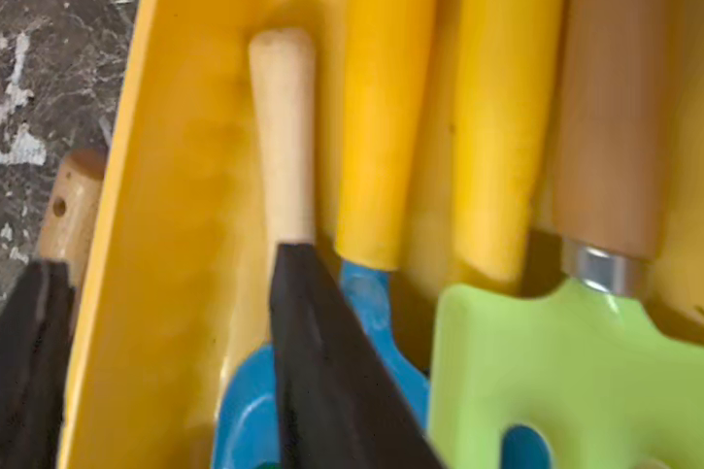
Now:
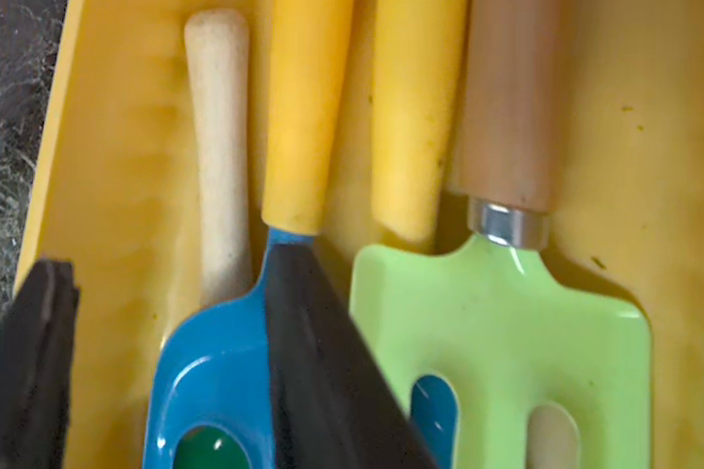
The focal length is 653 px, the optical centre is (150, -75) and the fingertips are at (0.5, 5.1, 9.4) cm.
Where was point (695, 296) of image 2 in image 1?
out of view
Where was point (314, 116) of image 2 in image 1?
[391, 144]
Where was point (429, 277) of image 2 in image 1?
[518, 321]
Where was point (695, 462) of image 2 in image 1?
out of view
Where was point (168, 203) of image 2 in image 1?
[229, 227]
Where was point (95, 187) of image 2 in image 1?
[158, 210]
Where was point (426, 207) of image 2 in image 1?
[514, 246]
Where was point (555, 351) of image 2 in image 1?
[658, 406]
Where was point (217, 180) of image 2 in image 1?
[284, 206]
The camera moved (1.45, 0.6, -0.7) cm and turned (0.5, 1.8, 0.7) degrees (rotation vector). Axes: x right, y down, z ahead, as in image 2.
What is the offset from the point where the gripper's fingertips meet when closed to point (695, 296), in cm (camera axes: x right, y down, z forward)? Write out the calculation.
Match in image 1: out of view, so can't triangulate
Depth ≈ 15.3 cm
Right of the camera ≈ 12.8 cm
Down from the camera ≈ 8.1 cm
From the fingertips = (right, down, depth) - fingertips = (12.8, 8.1, 15.3) - (0.5, 5.1, 9.4) = (12.3, 3.0, 5.9) cm
Is that point where the fingertips would close? no
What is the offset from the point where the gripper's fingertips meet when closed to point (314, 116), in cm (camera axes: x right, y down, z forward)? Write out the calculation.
Match in image 1: (391, 144)
Lens distortion: small
Without the rotation = (391, 144) rotated by (-0.5, -1.8, -0.7) degrees = (371, 145)
Shift in x = 371 - 314 = 57 px
Pixels from centre = 371 - 150 = 221 px
Depth = (focal length · move right - pixels from centre · move ahead) / shift = (653 · 1.45 - 221 · (-0.7)) / 57 = (946.85 - (-154.7)) / 57 = 1101.55 / 57 = 19.3 cm
Right of the camera ≈ 4.8 cm
Down from the camera ≈ 5.2 cm
From the fingertips = (right, down, depth) - fingertips = (4.8, 5.2, 19.3) - (0.5, 5.1, 9.4) = (4.3, 0.1, 9.9) cm
Is that point where the fingertips would close? no
